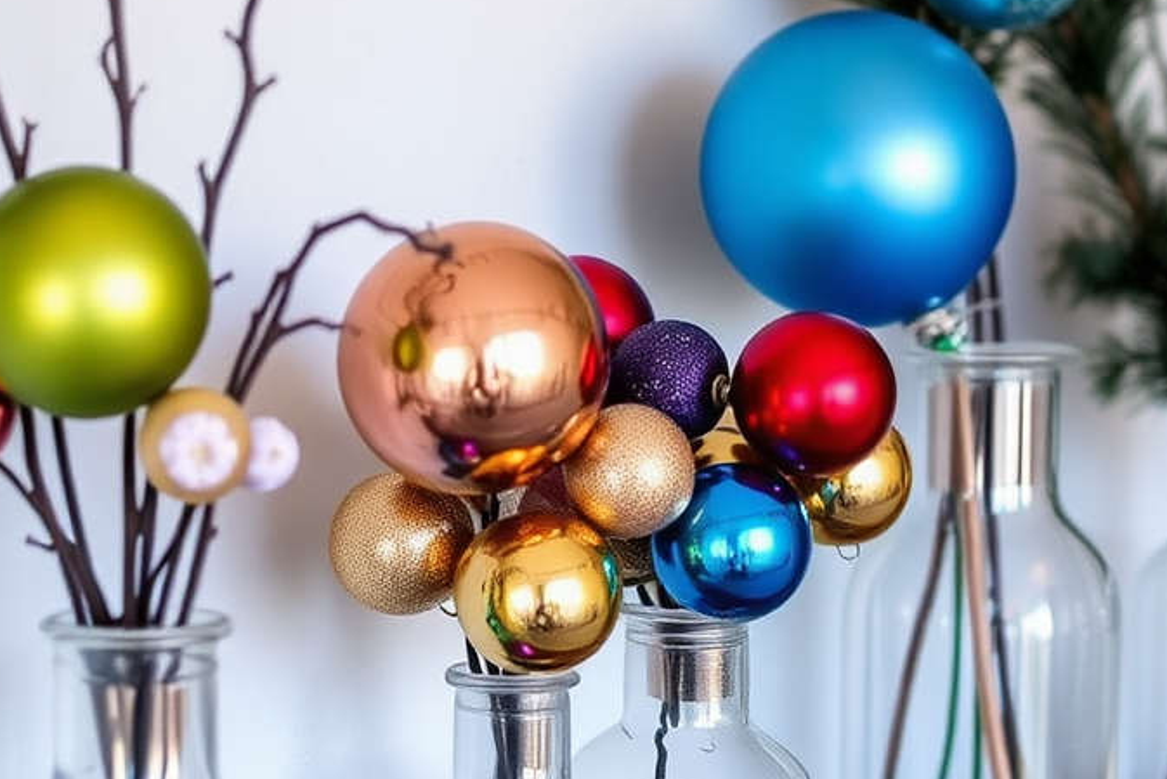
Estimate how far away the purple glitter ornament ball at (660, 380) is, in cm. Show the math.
Edge pixels: (608, 380), (730, 380)
Real size ≈ 4.3 cm
Size in pixels = 730 − 608 = 122 px
Focal length ≈ 2350 px
Distance = focal length × real size ÷ size in pixels = 2350 × 4.3 ÷ 122 = 82.8 cm
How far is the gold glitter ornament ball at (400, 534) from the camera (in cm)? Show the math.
Edge pixels: (331, 522), (456, 570)
Real size ≈ 4.4 cm
Size in pixels = √((456 − 331)² + (570 − 522)²) = 134 px
Distance = focal length × real size ÷ size in pixels = 2350 × 4.4 ÷ 134 = 77.2 cm
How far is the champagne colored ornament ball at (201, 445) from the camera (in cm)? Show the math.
Edge pixels: (192, 387), (192, 505)
Real size ≈ 3.1 cm
Size in pixels = 505 − 387 = 118 px
Distance = focal length × real size ÷ size in pixels = 2350 × 3.1 ÷ 118 = 61.7 cm
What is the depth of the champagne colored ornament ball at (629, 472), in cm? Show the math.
Edge pixels: (629, 404), (629, 539)
Real size ≈ 4.4 cm
Size in pixels = 539 − 404 = 135 px
Distance = focal length × real size ÷ size in pixels = 2350 × 4.4 ÷ 135 = 76.6 cm
